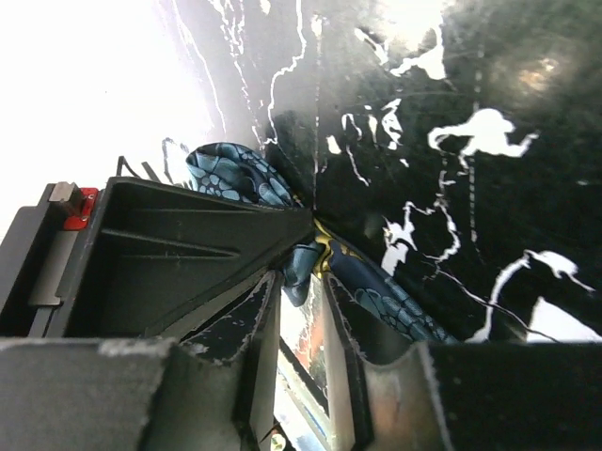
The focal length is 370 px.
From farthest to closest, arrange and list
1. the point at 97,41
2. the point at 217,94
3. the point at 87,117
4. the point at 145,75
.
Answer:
the point at 87,117 → the point at 97,41 → the point at 145,75 → the point at 217,94

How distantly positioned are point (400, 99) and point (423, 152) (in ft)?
0.046

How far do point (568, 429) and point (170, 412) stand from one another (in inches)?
1.50

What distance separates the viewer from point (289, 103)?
13.3cm

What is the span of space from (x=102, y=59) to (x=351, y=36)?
0.511m

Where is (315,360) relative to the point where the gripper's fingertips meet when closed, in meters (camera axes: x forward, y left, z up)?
(0.133, -0.010, -0.081)

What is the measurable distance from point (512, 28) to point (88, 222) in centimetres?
13.7

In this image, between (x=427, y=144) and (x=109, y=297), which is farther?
(x=109, y=297)

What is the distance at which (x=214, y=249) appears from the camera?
13.6 centimetres

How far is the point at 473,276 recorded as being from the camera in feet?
0.313

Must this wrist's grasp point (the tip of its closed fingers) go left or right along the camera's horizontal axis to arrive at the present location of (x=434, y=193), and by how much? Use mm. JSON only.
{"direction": "right", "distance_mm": 35}

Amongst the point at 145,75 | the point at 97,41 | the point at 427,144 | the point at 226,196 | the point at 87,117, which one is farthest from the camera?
the point at 87,117

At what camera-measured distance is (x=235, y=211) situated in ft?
0.484

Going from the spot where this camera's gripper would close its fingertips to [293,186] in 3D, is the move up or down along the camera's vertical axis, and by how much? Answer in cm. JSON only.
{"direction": "up", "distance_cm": 3.8}

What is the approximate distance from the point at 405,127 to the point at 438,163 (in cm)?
1.2

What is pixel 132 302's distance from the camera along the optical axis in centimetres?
12.5

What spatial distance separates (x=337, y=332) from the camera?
90 millimetres

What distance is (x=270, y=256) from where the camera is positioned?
0.458ft

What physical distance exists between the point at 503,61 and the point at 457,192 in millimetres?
31

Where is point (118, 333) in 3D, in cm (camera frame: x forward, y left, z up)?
(11.8, 6.0, -3.4)

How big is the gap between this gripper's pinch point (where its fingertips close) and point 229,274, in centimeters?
3.0

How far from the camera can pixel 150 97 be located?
0.328 m

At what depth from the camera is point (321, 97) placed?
11.4cm

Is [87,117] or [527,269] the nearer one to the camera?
[527,269]

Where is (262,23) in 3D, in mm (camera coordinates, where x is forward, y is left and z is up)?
(122, 14, 69)

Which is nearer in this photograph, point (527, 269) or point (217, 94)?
point (527, 269)

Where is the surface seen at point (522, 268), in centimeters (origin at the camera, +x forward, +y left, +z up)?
(8.1, -4.8, -0.9)
